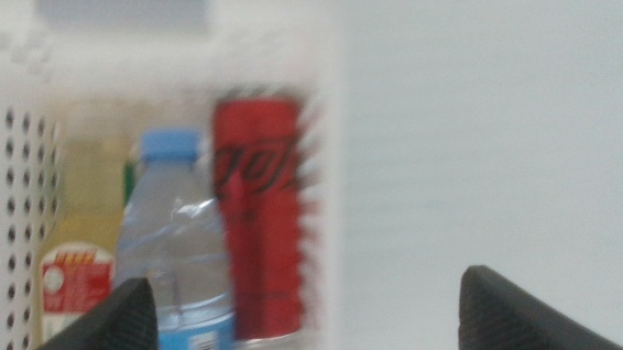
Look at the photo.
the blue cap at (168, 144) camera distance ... 25.0cm
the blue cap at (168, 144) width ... 1.5cm
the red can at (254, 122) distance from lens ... 30.2cm
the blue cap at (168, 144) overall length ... 2.8cm
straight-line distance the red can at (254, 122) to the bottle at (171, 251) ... 10.1cm
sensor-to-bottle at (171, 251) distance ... 23.7cm
